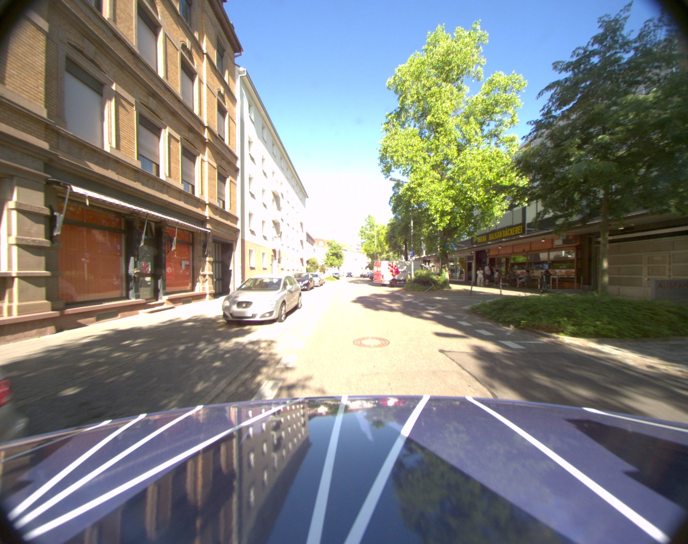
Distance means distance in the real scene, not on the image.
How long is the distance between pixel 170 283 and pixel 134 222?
3171 millimetres

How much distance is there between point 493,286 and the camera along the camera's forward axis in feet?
66.7

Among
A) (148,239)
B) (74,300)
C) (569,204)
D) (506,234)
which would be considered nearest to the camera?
(74,300)

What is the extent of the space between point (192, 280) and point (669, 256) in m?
22.0

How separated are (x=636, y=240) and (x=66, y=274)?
1006 inches

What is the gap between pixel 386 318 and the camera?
822cm

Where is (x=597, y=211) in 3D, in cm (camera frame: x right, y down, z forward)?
(819, -207, 785)

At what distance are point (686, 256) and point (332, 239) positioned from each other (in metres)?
38.6

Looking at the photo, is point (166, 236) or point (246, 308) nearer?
point (246, 308)

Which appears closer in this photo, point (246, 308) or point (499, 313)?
point (246, 308)

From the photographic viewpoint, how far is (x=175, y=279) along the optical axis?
11.1m

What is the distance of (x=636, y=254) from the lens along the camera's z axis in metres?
13.8

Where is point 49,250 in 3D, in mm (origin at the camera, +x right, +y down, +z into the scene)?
(-7367, -592, 6016)

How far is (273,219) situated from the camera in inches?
914

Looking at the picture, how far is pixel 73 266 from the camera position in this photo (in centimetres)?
702

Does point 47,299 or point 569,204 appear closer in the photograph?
point 47,299

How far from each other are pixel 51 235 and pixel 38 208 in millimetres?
649

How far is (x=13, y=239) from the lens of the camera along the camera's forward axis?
5.30 m

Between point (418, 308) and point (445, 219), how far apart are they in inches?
282

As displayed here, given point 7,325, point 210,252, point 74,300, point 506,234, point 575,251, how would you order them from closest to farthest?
point 7,325 → point 74,300 → point 210,252 → point 575,251 → point 506,234

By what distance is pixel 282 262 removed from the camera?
2760 cm

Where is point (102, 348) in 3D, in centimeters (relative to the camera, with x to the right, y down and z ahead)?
(-534, 162, 530)

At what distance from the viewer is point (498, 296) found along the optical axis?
14121 millimetres
